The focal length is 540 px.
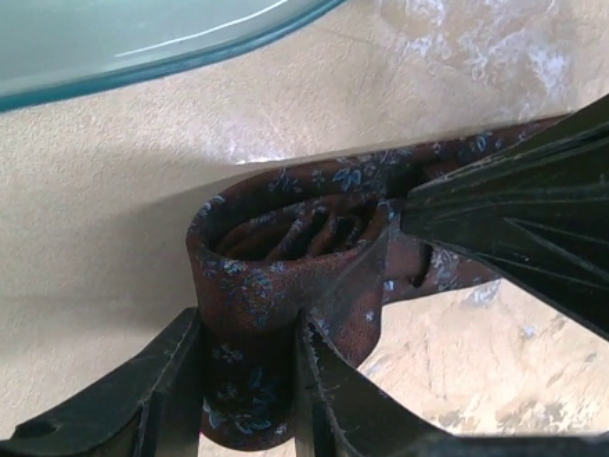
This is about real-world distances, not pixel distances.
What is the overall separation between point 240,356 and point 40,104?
8.5cm

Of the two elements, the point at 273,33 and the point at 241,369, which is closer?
the point at 241,369

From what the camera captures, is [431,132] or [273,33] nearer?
[273,33]

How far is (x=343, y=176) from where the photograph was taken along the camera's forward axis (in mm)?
182

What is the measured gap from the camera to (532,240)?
0.158 m

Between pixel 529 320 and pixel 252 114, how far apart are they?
190 millimetres

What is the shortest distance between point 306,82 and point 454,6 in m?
0.065

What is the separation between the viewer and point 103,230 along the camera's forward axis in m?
0.159

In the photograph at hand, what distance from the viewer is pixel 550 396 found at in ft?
1.035

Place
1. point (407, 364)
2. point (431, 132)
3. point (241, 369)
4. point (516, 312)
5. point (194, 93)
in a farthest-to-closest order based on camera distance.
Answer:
1. point (516, 312)
2. point (407, 364)
3. point (431, 132)
4. point (194, 93)
5. point (241, 369)

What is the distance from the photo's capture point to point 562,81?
234 millimetres

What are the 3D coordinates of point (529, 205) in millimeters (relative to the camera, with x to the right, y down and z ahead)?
(60, -6, 148)

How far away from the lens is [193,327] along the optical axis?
4.97 inches

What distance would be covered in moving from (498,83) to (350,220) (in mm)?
96

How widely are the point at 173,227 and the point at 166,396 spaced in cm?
8.9

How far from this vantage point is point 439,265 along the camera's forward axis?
20.7 centimetres

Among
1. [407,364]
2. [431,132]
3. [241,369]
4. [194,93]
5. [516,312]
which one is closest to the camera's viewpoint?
[241,369]

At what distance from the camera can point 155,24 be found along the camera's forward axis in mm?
148

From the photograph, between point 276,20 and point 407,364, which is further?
point 407,364

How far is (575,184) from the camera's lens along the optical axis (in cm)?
13.1

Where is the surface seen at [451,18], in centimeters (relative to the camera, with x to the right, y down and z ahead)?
(5.3, -7.5, 19.6)

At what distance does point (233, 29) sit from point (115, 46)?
35 millimetres

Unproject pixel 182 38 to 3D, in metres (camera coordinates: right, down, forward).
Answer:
(-0.035, -0.054, 0.153)
